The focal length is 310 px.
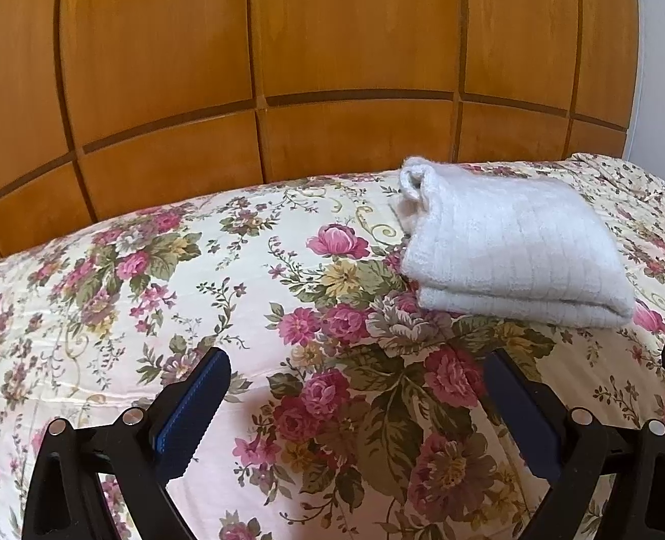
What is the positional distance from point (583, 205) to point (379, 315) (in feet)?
0.878

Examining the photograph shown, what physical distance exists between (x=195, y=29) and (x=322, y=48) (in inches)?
8.78

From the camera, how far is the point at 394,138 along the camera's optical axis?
558 millimetres

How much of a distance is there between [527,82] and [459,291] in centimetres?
62.1

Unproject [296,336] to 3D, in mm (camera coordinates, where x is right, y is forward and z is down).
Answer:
(-29, 243, 53)

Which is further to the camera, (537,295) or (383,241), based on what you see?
(383,241)

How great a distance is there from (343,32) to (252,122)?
22.4cm

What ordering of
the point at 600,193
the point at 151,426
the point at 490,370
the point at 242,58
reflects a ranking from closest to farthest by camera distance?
1. the point at 151,426
2. the point at 490,370
3. the point at 242,58
4. the point at 600,193

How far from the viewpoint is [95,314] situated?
278mm

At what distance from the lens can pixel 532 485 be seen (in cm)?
12.7

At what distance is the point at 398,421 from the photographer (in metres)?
0.180

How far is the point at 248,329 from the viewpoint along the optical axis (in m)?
0.255

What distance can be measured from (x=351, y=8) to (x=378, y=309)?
490 millimetres

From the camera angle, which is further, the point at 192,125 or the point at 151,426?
the point at 192,125

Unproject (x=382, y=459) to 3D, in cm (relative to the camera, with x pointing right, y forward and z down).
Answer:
(2.8, 16.0, 11.3)

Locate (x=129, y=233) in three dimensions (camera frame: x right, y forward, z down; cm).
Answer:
(-30.1, 38.9, -5.1)

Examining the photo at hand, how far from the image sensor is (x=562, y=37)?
1.413 ft

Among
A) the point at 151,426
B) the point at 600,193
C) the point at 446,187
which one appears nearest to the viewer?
the point at 151,426

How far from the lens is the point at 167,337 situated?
25.2 centimetres

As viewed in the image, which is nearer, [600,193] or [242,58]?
[242,58]

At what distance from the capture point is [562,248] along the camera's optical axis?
220 mm

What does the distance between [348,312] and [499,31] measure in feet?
2.101

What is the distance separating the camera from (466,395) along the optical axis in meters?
0.189
